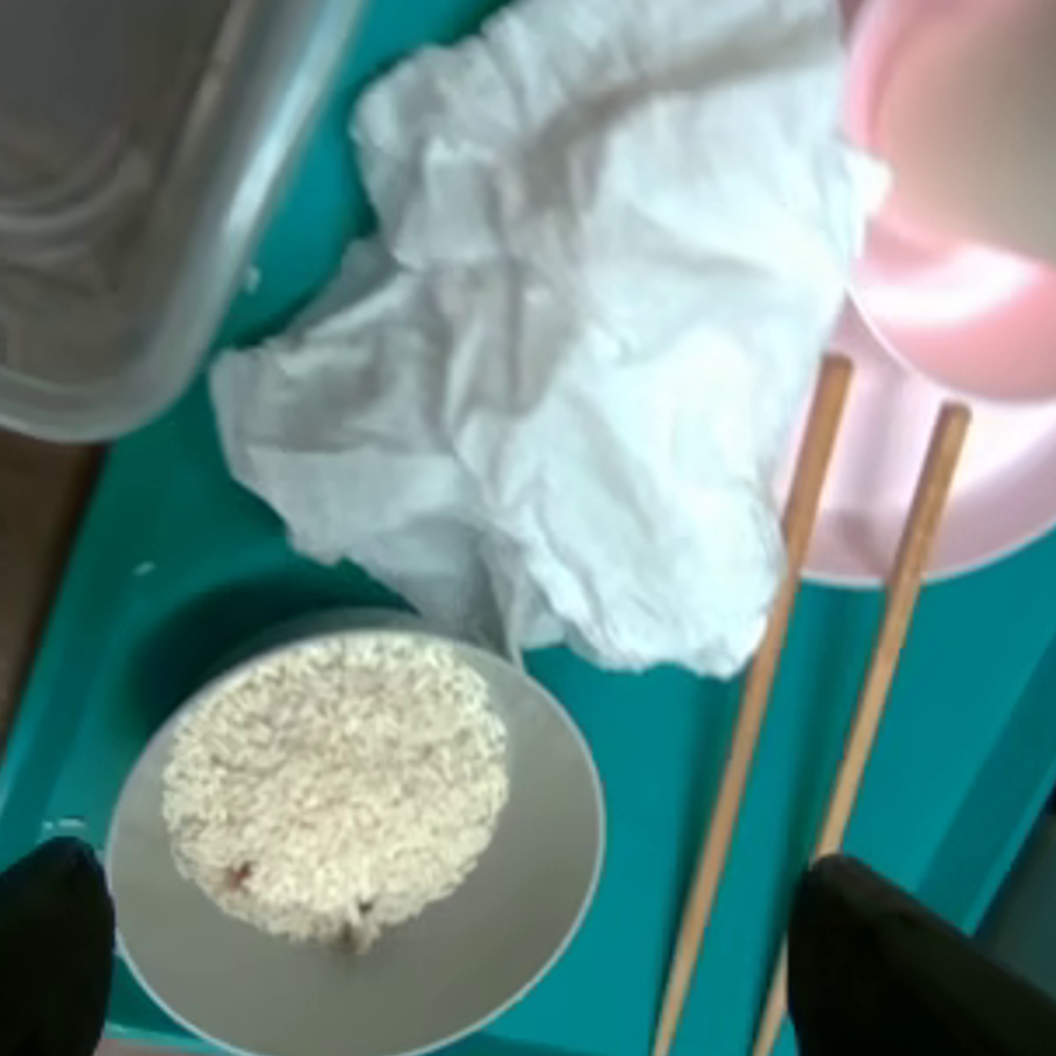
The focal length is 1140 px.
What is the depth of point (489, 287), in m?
0.24
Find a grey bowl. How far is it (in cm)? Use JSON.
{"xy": [301, 1005], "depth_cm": 29.5}
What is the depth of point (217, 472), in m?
0.28
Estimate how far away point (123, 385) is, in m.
0.17
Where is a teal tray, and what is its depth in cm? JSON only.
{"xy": [186, 576], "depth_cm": 28.8}
